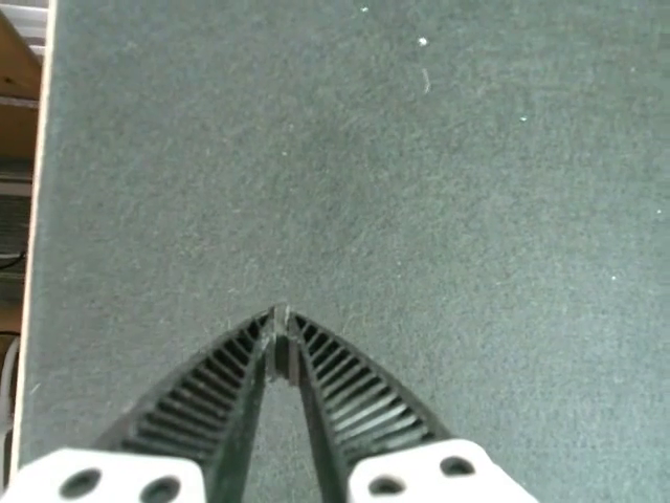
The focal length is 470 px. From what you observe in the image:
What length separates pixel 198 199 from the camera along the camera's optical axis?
7.32 inches

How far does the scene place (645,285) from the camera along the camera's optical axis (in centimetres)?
20.6

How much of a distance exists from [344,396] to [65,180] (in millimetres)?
143

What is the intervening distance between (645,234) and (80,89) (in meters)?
0.240

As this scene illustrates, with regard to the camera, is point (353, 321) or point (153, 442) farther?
point (353, 321)

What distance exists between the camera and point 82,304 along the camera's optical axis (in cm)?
17.8

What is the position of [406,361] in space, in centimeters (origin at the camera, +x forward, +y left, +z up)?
(19.3, -3.3, -4.7)

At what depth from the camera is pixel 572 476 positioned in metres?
0.197

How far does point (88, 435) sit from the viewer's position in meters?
0.175

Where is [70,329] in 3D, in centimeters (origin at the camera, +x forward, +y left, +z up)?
(17.7, 9.5, -3.1)

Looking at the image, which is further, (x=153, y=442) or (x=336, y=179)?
(x=336, y=179)

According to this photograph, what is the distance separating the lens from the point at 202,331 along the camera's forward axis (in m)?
0.183

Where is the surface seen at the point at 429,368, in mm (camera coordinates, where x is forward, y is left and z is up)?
(194, -42, -50)

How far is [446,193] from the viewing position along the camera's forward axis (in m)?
0.199

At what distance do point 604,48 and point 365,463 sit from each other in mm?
214

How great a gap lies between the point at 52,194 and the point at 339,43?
127 millimetres

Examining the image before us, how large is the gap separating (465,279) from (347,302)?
0.166ft

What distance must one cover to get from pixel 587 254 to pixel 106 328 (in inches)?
7.78

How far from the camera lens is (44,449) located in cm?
17.2

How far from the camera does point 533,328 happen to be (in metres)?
0.200

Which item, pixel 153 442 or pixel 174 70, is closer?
pixel 153 442
